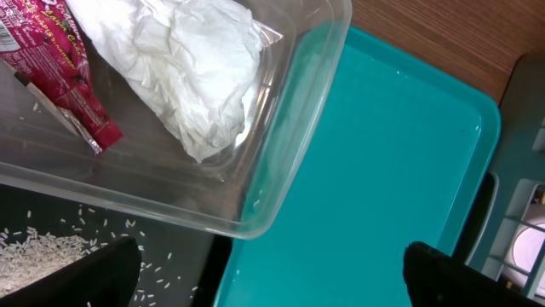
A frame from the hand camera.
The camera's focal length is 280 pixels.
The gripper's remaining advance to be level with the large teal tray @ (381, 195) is 0.215 m.
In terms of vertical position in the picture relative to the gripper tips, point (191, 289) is further down.
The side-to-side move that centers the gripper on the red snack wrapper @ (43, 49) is 0.162 m to the left.
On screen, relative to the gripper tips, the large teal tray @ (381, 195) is higher.
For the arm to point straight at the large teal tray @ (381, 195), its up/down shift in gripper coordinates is 0.125 m down.
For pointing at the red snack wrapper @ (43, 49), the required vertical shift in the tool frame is up.
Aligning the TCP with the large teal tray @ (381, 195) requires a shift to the right.
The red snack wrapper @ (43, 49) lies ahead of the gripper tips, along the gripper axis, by 0.134 m.
